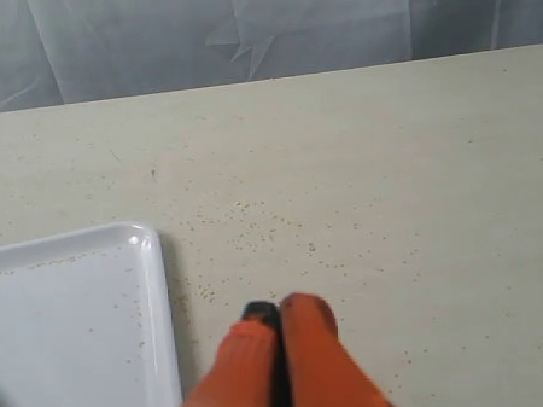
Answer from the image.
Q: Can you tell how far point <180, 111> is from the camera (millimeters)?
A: The depth is 637 mm.
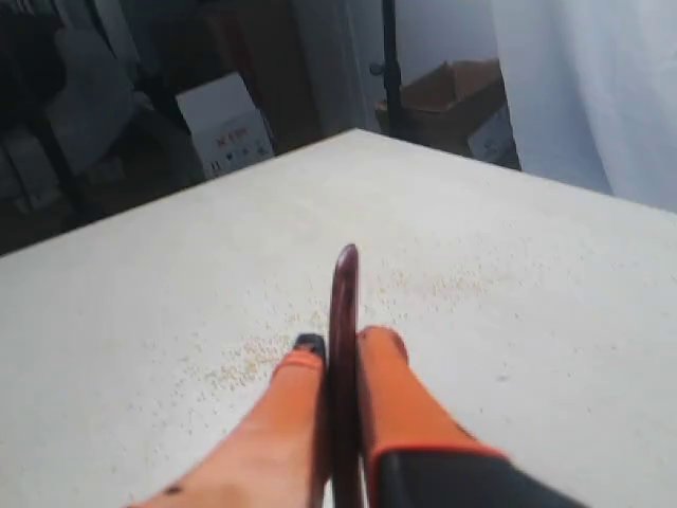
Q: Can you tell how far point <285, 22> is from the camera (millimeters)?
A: The depth is 1493 mm.
